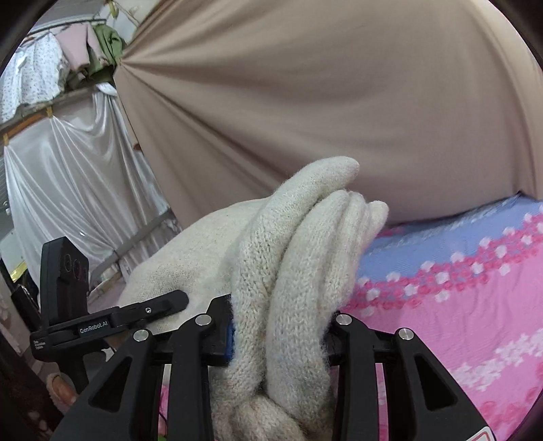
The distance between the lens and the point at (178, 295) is 168 mm.
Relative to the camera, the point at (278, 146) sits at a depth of 554 mm.
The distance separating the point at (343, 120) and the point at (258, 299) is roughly 494 mm.
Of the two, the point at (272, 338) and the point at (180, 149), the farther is the point at (180, 149).
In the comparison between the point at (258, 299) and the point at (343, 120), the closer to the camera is the point at (258, 299).
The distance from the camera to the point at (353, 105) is 411 mm.
